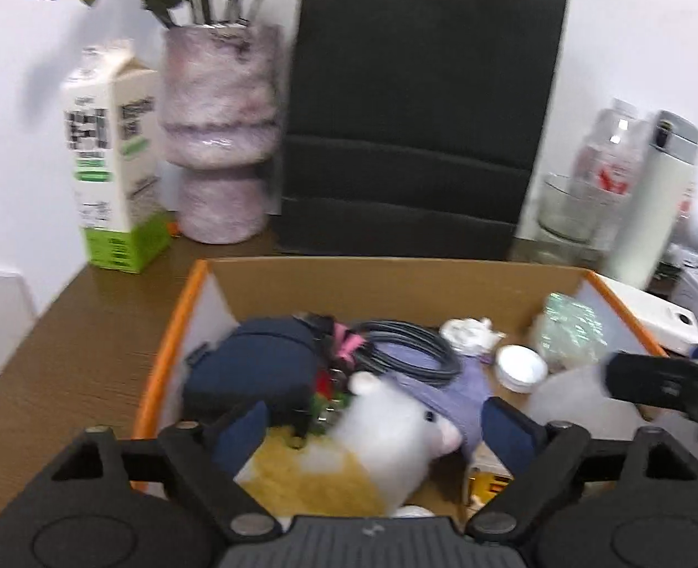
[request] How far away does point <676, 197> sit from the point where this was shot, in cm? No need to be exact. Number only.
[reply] 34
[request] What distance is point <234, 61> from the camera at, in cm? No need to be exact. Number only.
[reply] 34
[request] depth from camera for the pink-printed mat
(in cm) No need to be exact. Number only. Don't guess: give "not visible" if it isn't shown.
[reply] not visible
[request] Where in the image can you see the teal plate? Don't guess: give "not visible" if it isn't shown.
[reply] not visible
